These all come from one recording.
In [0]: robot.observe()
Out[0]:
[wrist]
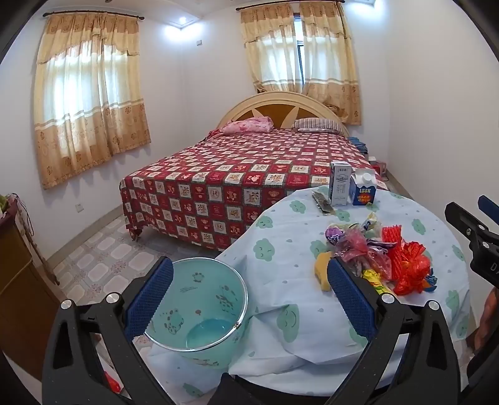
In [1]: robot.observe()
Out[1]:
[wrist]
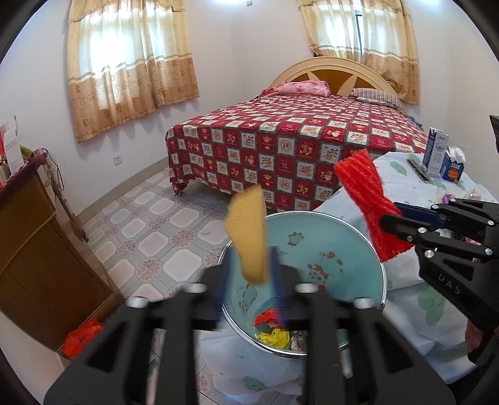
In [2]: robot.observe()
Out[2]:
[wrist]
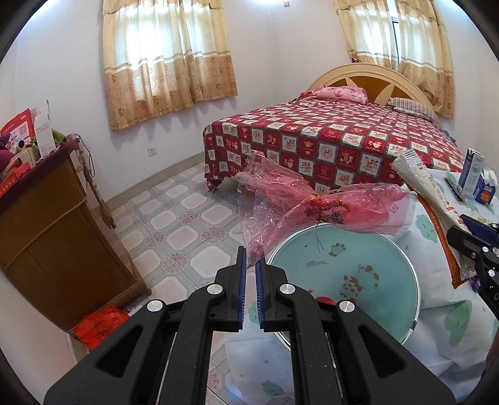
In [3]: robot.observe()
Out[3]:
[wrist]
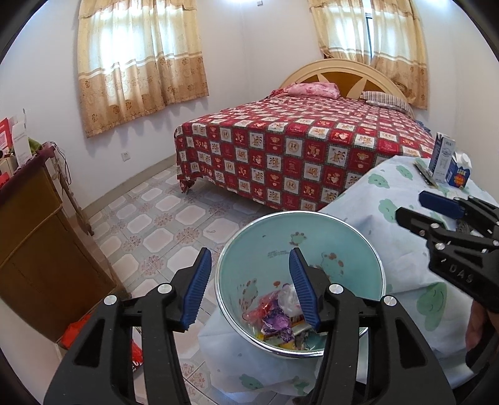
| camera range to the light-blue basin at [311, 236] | 1.1 ft |
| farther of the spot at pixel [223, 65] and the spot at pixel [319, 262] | the spot at pixel [223, 65] |
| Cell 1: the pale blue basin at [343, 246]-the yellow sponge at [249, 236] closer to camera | the yellow sponge |
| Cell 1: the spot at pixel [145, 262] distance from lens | 3.2 ft |
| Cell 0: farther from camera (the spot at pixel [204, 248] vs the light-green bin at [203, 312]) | the spot at pixel [204, 248] |
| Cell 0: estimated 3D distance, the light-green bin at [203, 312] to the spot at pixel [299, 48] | 9.9 ft |
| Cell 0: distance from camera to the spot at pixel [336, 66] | 6.2 ft |
